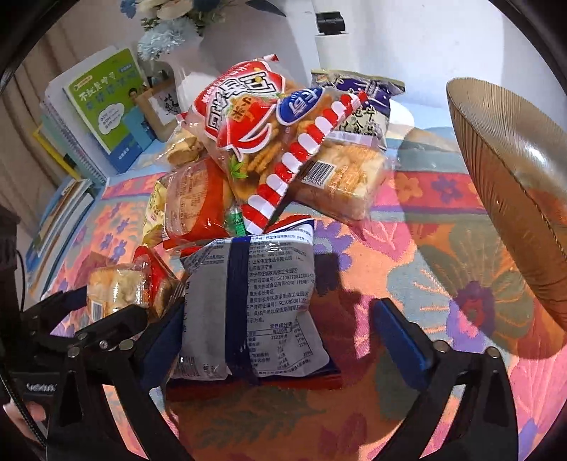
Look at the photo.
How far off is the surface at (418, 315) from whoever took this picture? Estimated at 9.7 cm.
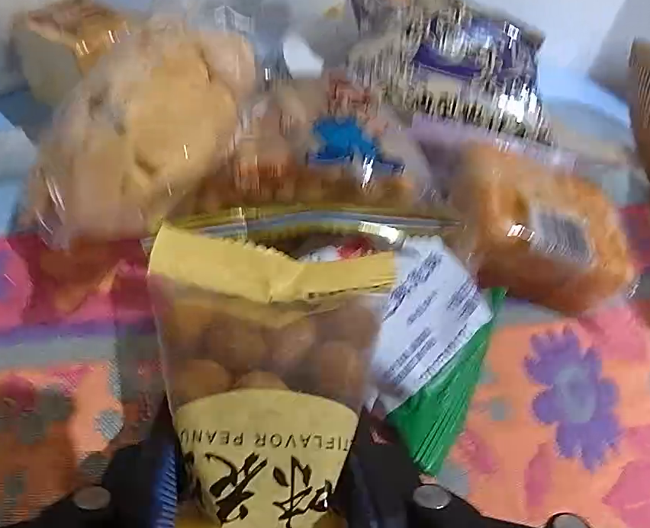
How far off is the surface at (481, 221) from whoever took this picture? Estimated at 14.2 cm.
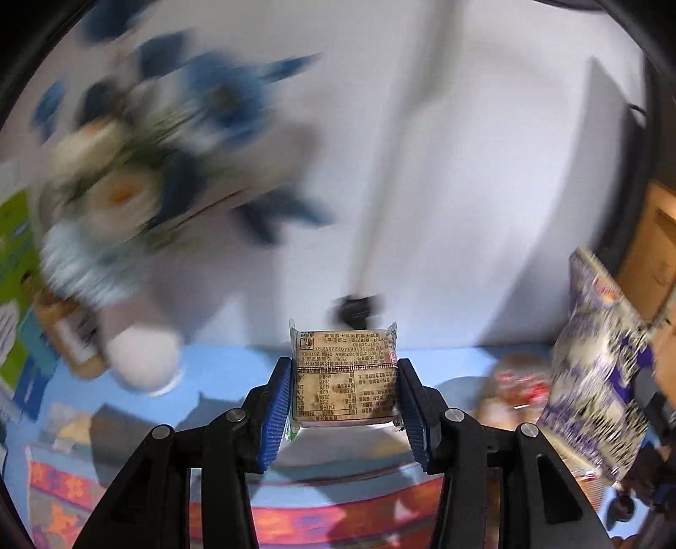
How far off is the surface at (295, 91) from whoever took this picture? Estimated at 16.3 cm.
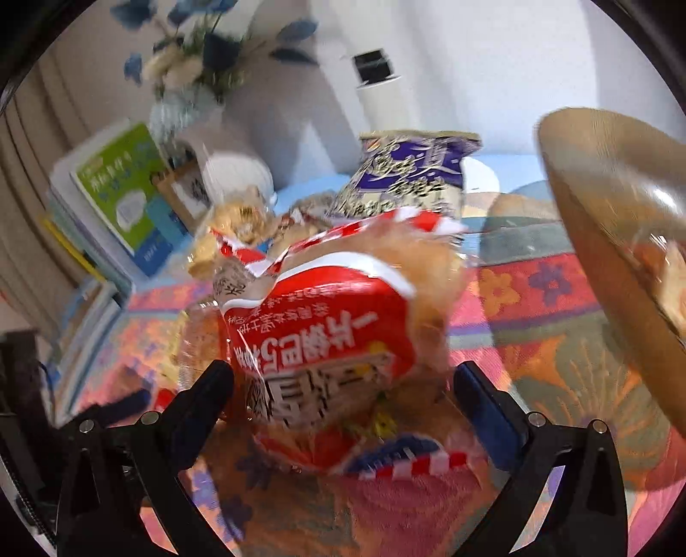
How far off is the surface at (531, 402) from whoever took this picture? Estimated at 8.6 cm.
